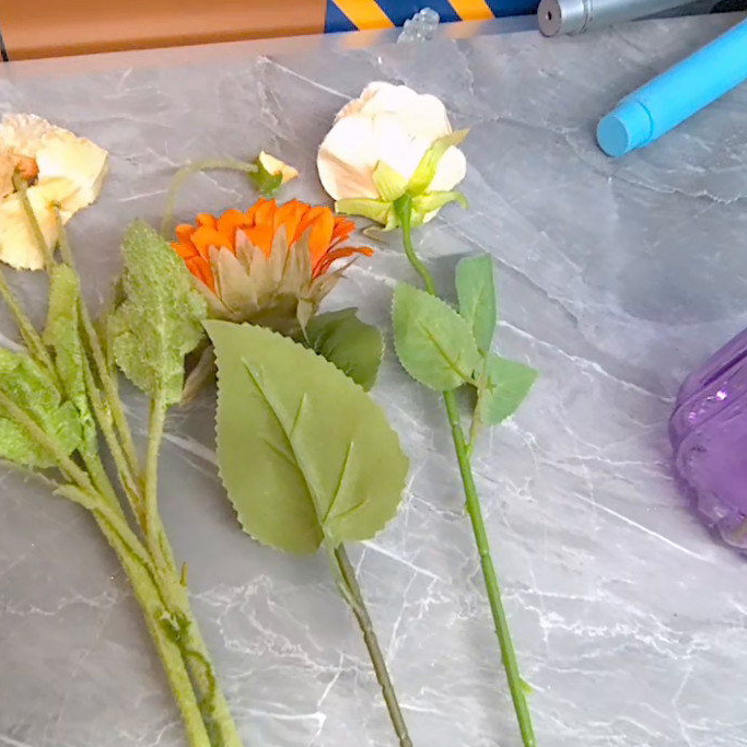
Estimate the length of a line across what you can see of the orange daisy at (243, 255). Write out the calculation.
Real size ≈ 6.9 cm
Opposite edges: (176, 240), (339, 277)
Size in pixels = √((339 - 176)² + (277 - 240)²) = 167 px
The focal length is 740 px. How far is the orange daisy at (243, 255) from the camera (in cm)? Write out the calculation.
Depth = focal length × real size / size in pixels = 740 × 6.9 / 167 = 30.6 cm
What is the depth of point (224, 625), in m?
0.28
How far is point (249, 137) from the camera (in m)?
0.42
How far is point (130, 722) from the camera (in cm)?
26.2
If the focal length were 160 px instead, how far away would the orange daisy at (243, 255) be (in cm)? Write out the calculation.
Depth = focal length × real size / size in pixels = 160 × 6.9 / 167 = 6.6 cm
